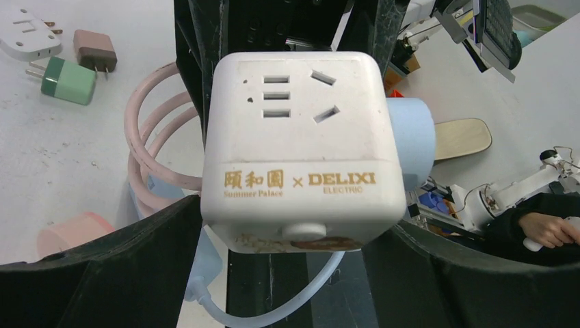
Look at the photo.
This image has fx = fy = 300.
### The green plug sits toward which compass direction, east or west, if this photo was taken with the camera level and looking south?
East

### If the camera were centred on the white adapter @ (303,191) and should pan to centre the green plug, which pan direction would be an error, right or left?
Right

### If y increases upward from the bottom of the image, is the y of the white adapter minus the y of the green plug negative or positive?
Negative

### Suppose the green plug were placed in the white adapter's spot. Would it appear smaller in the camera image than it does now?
No

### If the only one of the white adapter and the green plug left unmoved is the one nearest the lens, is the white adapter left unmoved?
Yes

